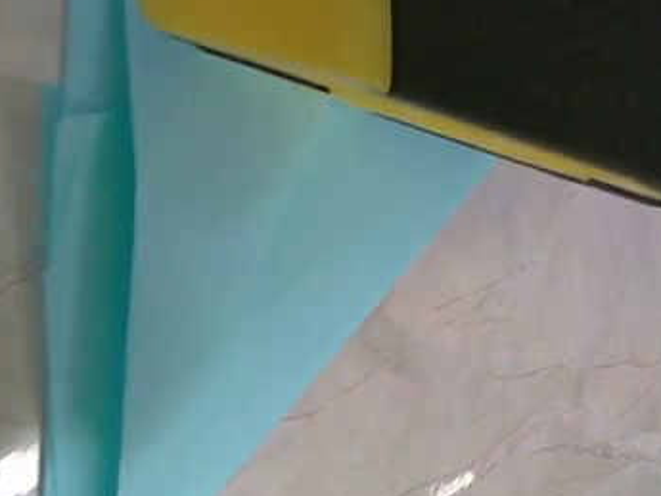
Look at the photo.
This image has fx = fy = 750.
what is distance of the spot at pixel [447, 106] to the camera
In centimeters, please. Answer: About 6.2 cm
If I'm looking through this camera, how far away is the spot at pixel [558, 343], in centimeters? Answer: About 19.4 cm
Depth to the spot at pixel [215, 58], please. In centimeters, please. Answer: About 11.5 cm
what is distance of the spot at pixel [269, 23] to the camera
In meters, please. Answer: About 0.070 m
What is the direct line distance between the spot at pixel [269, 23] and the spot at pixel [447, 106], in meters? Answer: About 0.019 m
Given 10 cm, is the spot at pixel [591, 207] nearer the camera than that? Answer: No
